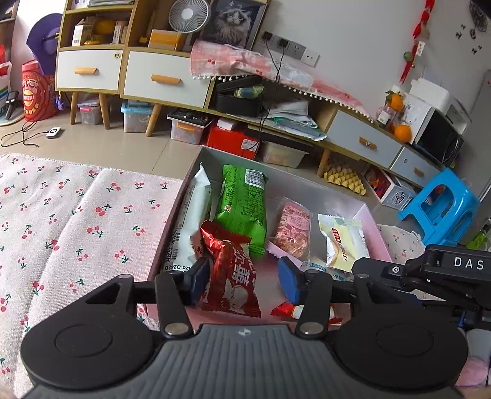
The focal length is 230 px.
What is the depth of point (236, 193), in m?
0.219
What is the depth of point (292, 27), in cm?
84.4
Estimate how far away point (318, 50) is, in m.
0.926
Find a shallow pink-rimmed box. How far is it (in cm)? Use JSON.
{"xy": [373, 226], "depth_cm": 27.9}
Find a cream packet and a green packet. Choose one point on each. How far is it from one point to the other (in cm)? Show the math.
Cream packet: at (343, 242), depth ≈ 24.2 cm
Green packet: at (242, 205), depth ≈ 20.9 cm
Difference across the image ≈ 12.3 cm
Depth difference = 24.2 - 20.9 = 3.3 cm
Total distance = √(difference across the image² + depth difference²) = √(12.3² + 3.3²) = 12.7 cm
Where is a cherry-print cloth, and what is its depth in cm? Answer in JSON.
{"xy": [77, 230], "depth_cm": 17.7}
